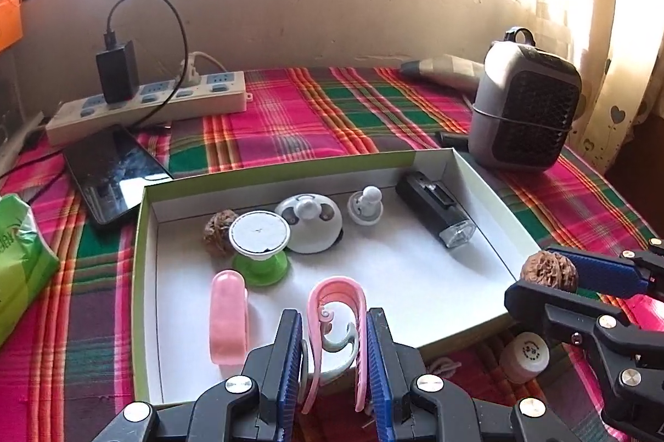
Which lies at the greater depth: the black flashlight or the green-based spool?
the black flashlight

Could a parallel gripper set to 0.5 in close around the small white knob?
no

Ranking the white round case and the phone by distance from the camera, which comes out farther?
the phone

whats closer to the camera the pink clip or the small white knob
the pink clip

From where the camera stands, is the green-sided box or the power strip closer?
the green-sided box

